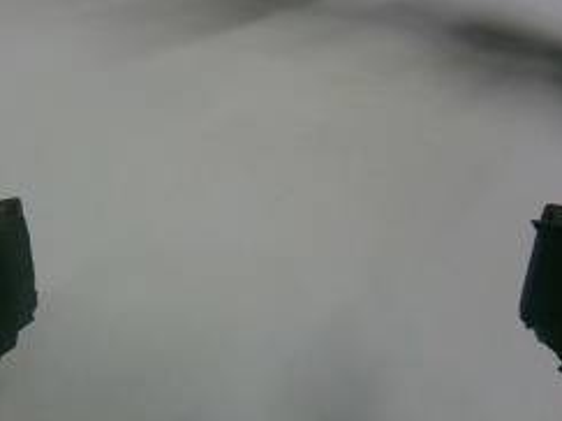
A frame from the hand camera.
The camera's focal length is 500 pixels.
If I'm looking through this camera, how far away is the spot at pixel [98, 343]?
Answer: 5.7 inches
Which object lies further away from the lens, the spot at pixel [206, 65] or the spot at pixel [176, 218]?
Answer: The spot at pixel [206, 65]
Tell which is farther away: the spot at pixel [500, 188] or the spot at pixel [500, 415].
Answer: The spot at pixel [500, 188]
So how far away from us is the spot at pixel [294, 345] in this picture?
Answer: 6.5 inches
What's the camera's distance to the spot at pixel [498, 75]?
Answer: 14.2 inches
